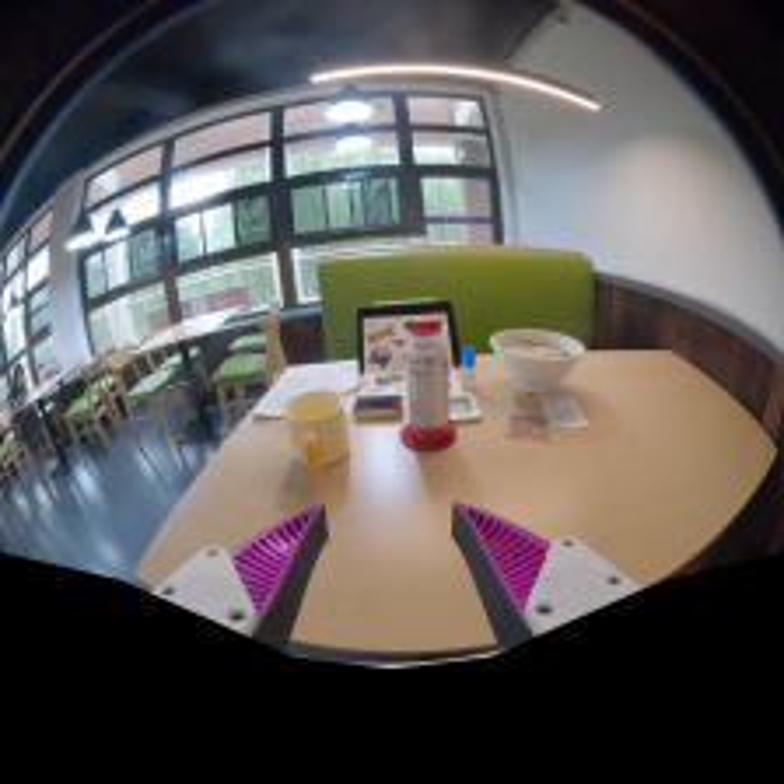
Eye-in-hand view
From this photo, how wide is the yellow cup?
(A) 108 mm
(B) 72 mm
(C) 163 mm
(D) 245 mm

(B) 72 mm

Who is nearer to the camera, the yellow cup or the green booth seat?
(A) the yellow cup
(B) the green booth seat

(A) the yellow cup

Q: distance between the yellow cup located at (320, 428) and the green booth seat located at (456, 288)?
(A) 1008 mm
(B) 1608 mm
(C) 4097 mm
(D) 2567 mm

(A) 1008 mm

